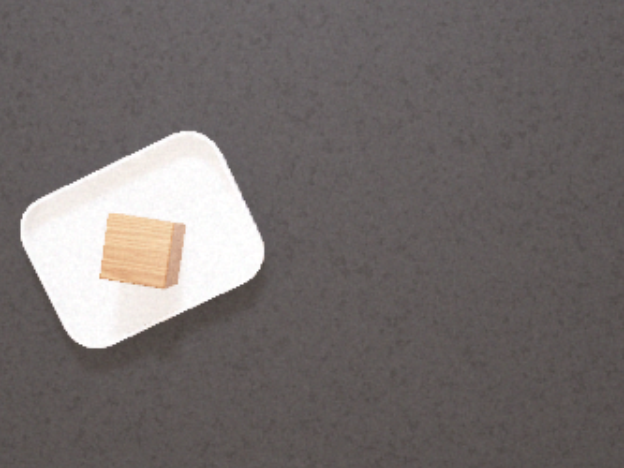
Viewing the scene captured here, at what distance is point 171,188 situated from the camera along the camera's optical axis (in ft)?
1.39

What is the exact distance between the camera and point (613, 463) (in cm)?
43.2

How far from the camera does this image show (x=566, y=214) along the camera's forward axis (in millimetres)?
431

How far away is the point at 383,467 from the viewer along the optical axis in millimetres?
430

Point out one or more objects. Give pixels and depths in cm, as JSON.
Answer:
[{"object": "cube", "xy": [143, 251], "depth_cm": 38.2}, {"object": "tray", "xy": [152, 190], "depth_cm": 42.3}]

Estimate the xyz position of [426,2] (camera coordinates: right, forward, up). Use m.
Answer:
(0.074, 0.429, 0.151)

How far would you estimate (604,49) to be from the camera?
43.1 cm

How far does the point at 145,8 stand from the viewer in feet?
1.40

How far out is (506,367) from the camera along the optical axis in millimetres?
431

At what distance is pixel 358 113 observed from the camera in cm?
42.8
